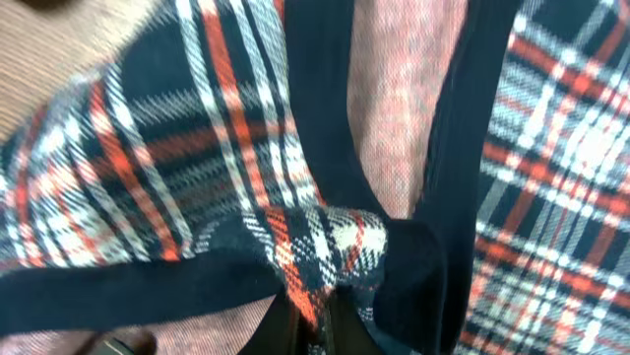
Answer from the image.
- Check whether the distance from the camera to the spot at pixel (x=593, y=246) is below 80 mm.
- No.
- Estimate how far from the lens the spot at pixel (x=342, y=75) is.
- About 133 mm.
- So is the spot at pixel (x=420, y=135) further from the camera than 230 mm, would you say?
- No.
- In this image, is the spot at pixel (x=467, y=276) over 66 mm away from the camera?
- Yes.
- Quick one: depth of the spot at pixel (x=475, y=100)?
- About 130 mm.
